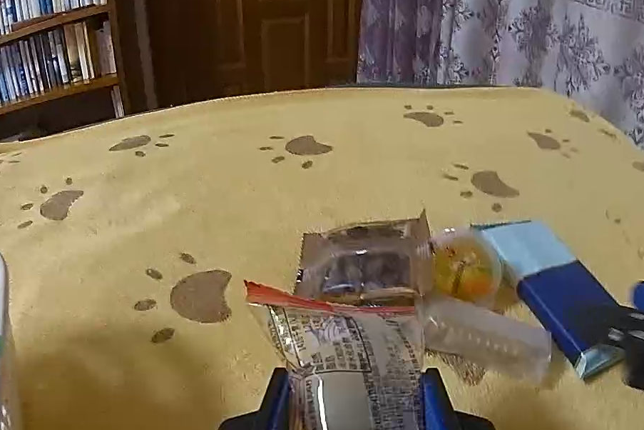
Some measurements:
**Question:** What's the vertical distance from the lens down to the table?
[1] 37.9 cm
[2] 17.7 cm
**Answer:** 2

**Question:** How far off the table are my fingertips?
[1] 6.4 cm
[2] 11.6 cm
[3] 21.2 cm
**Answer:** 1

